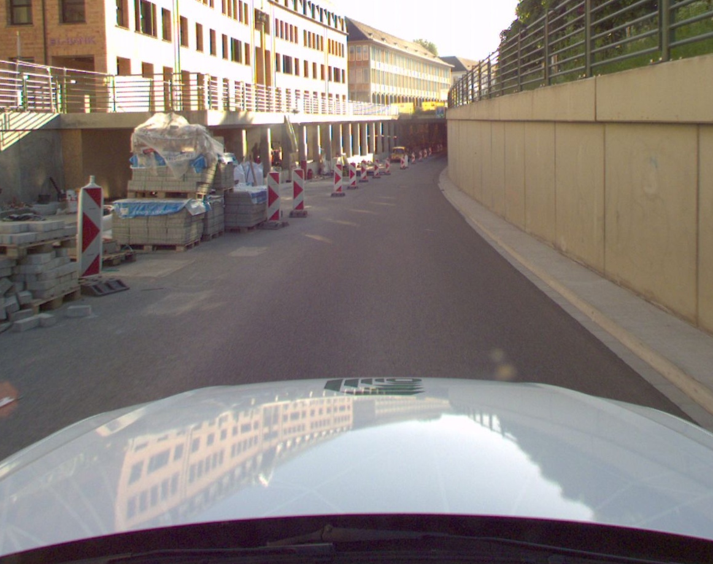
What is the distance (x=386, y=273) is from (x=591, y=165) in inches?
113

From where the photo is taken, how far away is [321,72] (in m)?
75.4

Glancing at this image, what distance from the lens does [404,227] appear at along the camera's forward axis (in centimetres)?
1264

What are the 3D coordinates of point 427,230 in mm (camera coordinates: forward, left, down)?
(12091, -1430, -1065)

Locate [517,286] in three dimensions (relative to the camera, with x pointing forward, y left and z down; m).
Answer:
(6.88, -1.82, 0.02)

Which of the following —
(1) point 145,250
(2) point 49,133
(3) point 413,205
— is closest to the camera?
(1) point 145,250

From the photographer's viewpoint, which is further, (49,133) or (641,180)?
(49,133)

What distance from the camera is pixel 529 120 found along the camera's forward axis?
30.9 ft

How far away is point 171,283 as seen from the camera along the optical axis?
7.37 metres

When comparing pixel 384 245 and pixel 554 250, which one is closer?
pixel 554 250

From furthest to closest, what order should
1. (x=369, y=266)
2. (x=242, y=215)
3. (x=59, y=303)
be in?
1. (x=242, y=215)
2. (x=369, y=266)
3. (x=59, y=303)

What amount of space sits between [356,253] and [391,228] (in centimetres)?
306

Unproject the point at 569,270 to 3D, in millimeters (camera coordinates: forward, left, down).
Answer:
(7346, -2589, -173)

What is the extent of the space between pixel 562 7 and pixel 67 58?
30.9 m

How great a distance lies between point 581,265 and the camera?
24.9 ft

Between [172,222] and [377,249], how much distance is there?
131 inches

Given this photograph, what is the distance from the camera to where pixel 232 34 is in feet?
163

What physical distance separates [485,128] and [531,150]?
18.2 ft

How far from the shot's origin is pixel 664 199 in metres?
5.18

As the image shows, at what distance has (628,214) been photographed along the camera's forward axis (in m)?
6.00

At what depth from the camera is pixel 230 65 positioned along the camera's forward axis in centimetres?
4966

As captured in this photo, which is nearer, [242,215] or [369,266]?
[369,266]

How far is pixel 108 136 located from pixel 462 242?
52.7 ft
